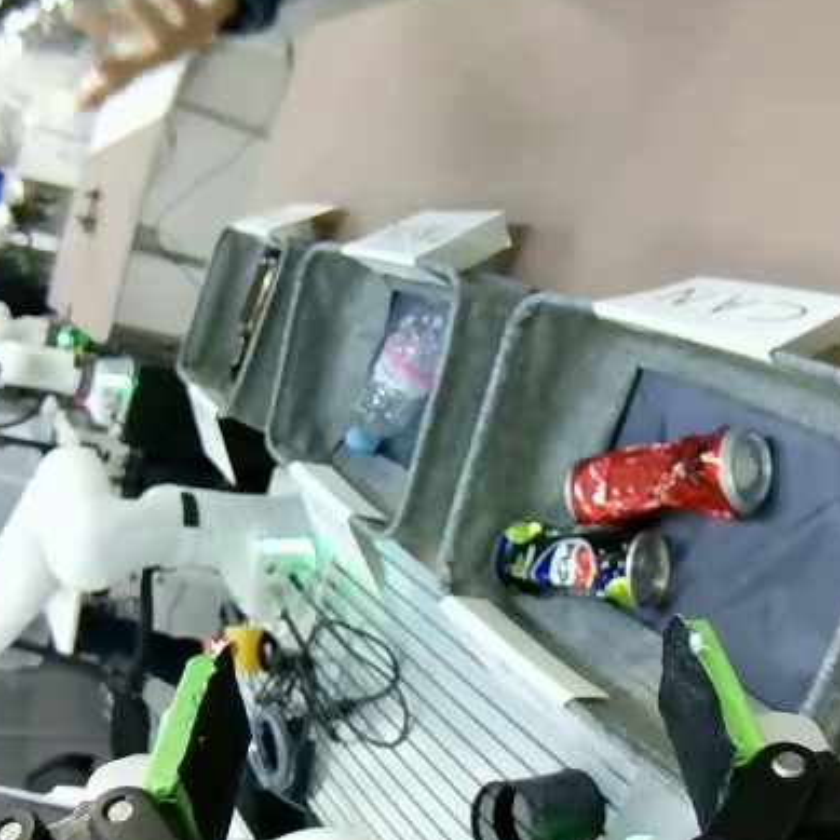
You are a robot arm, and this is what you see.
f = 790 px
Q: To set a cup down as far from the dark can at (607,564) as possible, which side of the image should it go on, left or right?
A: Left.
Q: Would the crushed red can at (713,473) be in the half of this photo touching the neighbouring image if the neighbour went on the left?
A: No.
